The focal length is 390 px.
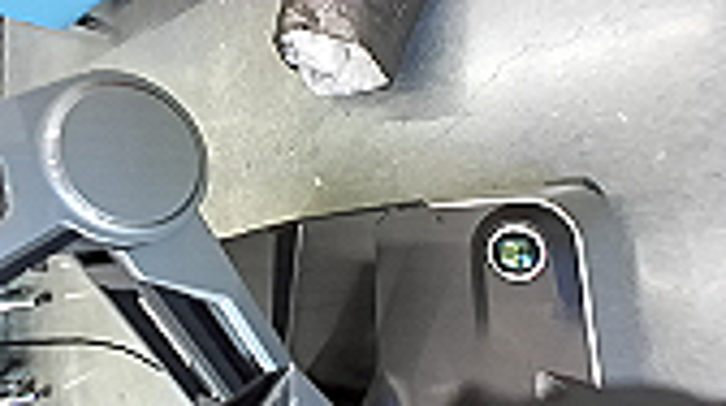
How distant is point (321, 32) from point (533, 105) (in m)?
0.362

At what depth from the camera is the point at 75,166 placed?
0.254 metres

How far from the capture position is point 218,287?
12.69 inches

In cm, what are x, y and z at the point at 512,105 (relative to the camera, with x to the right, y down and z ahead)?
(25.3, -16.6, 65.8)

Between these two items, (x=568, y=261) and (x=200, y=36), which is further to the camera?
(x=200, y=36)

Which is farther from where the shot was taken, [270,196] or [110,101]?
[270,196]

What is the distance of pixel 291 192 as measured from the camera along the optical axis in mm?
963

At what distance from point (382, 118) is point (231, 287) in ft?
1.829

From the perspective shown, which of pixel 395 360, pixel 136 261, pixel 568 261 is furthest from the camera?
pixel 395 360

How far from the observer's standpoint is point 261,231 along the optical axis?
634mm

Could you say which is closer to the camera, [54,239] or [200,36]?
[54,239]

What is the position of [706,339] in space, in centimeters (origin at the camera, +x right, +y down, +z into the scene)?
(44.2, 17.4, 49.9)

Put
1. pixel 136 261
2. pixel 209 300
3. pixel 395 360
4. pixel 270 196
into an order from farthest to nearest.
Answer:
pixel 270 196 > pixel 395 360 > pixel 209 300 > pixel 136 261

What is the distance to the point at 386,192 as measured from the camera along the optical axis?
797 mm

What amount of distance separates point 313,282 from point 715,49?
0.628 meters

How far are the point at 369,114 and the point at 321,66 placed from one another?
0.144 metres

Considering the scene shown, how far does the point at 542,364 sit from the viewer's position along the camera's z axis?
1.159 ft

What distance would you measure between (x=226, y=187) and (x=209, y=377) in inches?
34.14

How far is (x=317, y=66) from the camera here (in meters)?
0.755

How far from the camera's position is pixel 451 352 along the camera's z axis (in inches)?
15.94

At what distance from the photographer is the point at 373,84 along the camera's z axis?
2.269 ft

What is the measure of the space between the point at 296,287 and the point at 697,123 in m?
0.605

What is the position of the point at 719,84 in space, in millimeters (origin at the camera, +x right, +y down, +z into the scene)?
(462, -155, 501)
